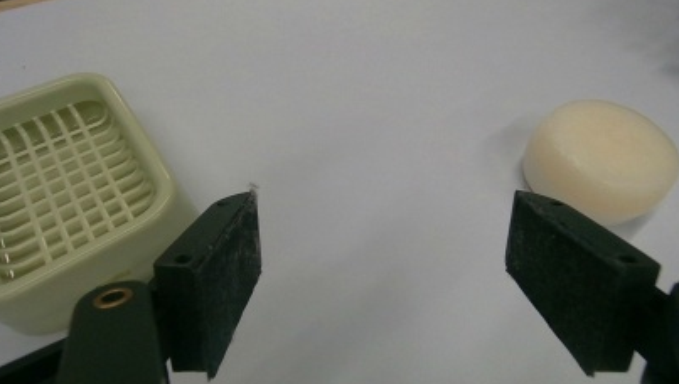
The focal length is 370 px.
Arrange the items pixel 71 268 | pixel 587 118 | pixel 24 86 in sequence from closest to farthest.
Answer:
pixel 71 268
pixel 587 118
pixel 24 86

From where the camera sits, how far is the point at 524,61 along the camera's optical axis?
27.2 cm

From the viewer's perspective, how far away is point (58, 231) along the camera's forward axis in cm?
16.4

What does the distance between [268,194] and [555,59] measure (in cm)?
23.9

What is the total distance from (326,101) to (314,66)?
0.129ft

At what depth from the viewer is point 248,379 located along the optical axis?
5.70 inches

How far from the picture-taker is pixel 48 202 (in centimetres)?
17.3

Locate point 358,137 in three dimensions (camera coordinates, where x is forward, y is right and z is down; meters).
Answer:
(0.223, 0.011, -0.033)

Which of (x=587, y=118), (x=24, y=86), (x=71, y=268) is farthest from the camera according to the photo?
(x=24, y=86)

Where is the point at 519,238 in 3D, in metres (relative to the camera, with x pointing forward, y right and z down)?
(0.093, 0.046, 0.012)

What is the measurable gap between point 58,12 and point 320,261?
312mm

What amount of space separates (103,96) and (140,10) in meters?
0.15

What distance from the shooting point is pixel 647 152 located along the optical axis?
0.17 m

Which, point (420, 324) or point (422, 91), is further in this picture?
point (422, 91)

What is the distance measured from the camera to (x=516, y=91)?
0.824 feet

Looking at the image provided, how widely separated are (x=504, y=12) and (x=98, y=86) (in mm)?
311

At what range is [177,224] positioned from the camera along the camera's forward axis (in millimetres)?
163

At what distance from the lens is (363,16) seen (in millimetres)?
305

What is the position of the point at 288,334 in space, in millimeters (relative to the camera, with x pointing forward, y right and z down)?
(155, -21, 61)

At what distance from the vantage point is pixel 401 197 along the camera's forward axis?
19.7cm

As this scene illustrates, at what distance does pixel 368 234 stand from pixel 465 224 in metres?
0.05

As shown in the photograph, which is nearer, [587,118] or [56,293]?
[56,293]

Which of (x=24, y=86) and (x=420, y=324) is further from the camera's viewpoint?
(x=24, y=86)
